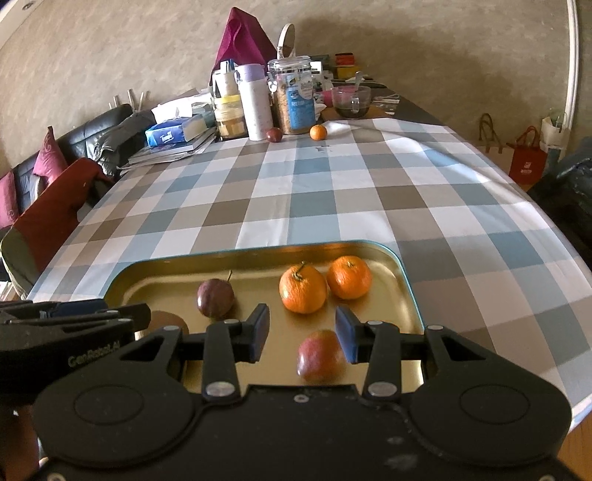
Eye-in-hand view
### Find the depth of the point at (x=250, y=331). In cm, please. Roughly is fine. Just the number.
10

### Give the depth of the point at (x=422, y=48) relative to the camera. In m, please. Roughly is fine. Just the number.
1.28

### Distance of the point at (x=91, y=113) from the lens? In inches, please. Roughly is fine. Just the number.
60

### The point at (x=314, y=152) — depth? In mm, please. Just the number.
522

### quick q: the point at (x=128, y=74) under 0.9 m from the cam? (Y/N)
N

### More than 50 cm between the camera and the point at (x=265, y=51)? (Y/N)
Y

